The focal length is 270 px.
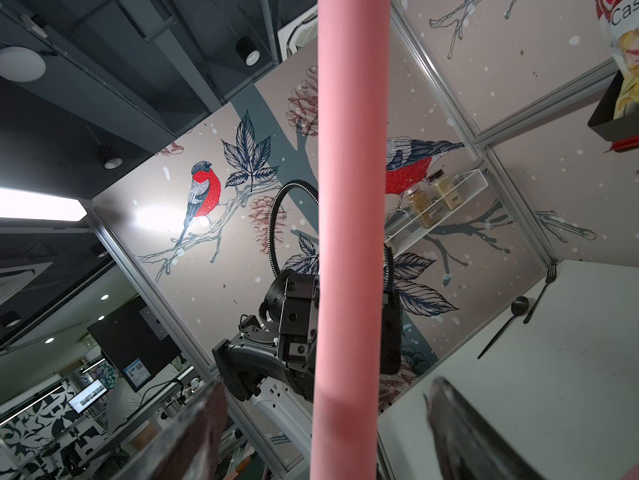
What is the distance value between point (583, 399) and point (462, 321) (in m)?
0.383

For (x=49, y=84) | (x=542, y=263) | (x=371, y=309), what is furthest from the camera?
(x=49, y=84)

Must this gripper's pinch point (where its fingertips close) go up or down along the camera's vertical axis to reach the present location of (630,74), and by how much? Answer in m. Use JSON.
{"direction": "up", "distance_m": 0.260}

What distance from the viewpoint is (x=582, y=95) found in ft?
1.607

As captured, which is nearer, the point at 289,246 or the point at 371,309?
the point at 371,309

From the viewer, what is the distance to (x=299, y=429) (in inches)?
19.48

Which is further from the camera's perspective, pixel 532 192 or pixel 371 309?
pixel 532 192

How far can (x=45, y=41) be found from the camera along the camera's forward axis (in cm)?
170.9

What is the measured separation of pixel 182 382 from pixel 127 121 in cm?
273.1

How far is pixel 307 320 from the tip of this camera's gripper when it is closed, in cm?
13.4

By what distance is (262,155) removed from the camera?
2.652 feet

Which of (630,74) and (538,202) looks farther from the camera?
(538,202)

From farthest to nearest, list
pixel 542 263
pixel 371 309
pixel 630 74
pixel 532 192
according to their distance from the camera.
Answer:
pixel 542 263 → pixel 532 192 → pixel 630 74 → pixel 371 309

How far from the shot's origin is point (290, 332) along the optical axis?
0.228 meters

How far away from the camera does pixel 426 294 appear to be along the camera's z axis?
0.844 m

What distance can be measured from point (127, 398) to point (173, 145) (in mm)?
765

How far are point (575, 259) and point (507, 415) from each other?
1.727ft

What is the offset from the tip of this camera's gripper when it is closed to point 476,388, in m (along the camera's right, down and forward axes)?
(0.364, 0.272, 0.527)

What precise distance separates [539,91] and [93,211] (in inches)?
45.26

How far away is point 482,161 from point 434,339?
0.534 metres

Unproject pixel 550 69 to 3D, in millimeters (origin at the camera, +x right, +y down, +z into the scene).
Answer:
(487, -334, 552)

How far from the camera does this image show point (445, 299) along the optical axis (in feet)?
2.776

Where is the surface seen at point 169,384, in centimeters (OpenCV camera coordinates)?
(-49.1, 44.2, 90.0)

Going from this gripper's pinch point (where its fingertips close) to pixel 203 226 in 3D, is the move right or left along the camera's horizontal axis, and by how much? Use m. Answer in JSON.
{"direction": "left", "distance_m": 0.343}

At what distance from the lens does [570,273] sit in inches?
28.34

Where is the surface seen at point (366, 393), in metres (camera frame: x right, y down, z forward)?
(0.015, 0.044, 0.083)

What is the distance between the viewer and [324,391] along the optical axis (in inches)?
3.37
